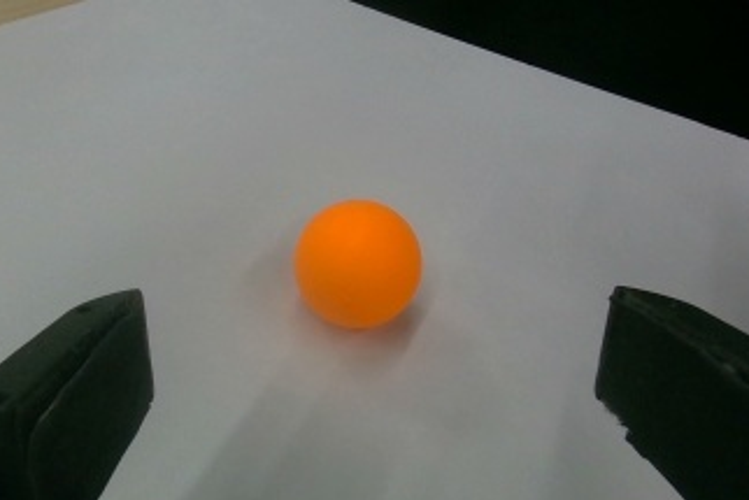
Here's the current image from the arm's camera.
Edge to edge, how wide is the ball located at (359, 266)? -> 1.5 in
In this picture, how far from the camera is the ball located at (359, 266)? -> 5.7 in
